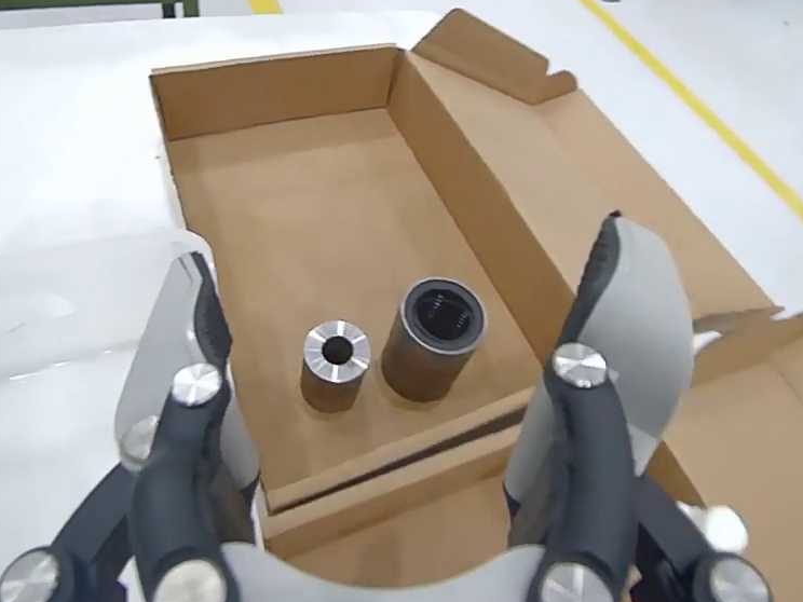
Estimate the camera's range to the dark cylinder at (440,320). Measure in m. The dark cylinder at (440,320) sits about 0.321 metres away.
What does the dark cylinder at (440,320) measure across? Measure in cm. Something like 4.7 centimetres.
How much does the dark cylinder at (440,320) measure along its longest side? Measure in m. around 0.081 metres
